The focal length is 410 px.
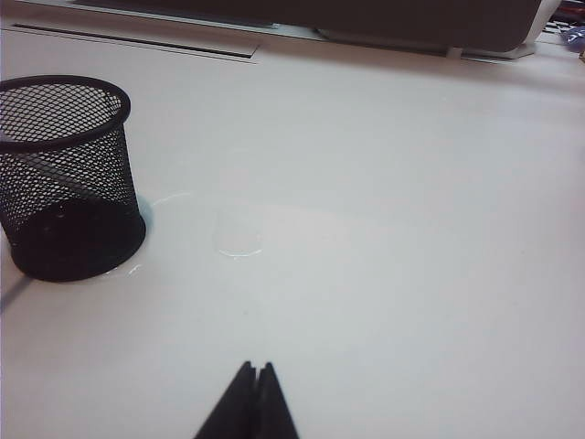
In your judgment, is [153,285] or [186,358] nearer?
[186,358]

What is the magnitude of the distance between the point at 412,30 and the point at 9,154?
2.079ft

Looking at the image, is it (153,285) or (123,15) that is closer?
(153,285)

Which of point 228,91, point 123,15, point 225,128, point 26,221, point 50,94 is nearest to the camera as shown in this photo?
point 26,221

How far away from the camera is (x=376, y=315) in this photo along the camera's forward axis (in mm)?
264

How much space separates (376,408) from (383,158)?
265mm

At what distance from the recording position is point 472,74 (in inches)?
25.91

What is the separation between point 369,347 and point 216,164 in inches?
8.77

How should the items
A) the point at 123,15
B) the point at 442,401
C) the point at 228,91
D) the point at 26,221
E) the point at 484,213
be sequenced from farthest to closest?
1. the point at 123,15
2. the point at 228,91
3. the point at 484,213
4. the point at 26,221
5. the point at 442,401

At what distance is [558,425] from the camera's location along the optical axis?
219 mm

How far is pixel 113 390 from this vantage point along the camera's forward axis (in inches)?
8.32

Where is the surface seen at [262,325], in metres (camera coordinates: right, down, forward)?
(-0.021, 0.064, 0.251)

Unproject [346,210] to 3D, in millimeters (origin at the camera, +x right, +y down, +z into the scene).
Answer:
(41, -6, 348)

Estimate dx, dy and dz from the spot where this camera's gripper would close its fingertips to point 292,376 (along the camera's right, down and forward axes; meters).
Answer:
(0.006, 0.049, 0.131)

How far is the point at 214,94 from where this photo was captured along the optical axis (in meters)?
0.506

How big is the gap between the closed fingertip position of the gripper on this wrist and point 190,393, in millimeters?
137

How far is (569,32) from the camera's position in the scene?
0.931 metres

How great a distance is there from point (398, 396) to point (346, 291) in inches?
2.93

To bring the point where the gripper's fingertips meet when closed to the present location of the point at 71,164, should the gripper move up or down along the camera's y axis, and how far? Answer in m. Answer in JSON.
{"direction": "up", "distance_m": 0.066}

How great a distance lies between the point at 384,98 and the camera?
1.796 feet

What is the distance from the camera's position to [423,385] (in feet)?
0.754

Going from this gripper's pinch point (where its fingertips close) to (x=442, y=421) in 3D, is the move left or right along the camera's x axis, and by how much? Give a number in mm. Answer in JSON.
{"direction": "right", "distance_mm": 84}

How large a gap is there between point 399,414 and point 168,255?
0.579 feet

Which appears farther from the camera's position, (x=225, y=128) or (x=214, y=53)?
(x=214, y=53)

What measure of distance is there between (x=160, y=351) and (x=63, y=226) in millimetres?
98

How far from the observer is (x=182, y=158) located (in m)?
0.387

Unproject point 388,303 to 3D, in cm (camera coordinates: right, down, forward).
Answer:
(5.9, 5.6, 27.3)
